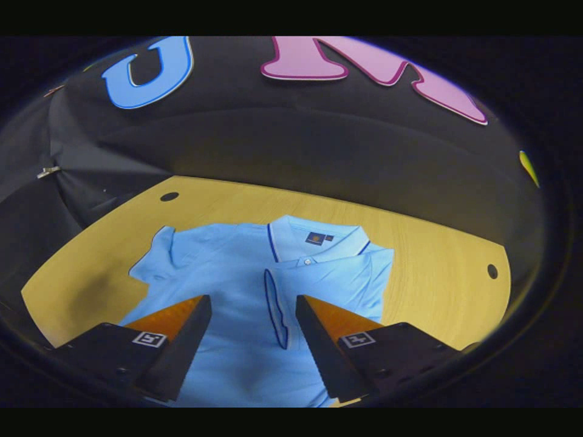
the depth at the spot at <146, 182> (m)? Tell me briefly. The depth of the spot at <146, 182> is 0.487 m.
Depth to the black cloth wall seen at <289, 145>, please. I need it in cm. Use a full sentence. In this image, the depth of the black cloth wall seen at <289, 145> is roughly 35.9 cm.
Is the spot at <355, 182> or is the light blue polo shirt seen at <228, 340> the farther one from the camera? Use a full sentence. Of the pair the spot at <355, 182> and the light blue polo shirt seen at <228, 340>, the one farther out is the spot at <355, 182>.
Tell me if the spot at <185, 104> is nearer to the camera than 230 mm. No.
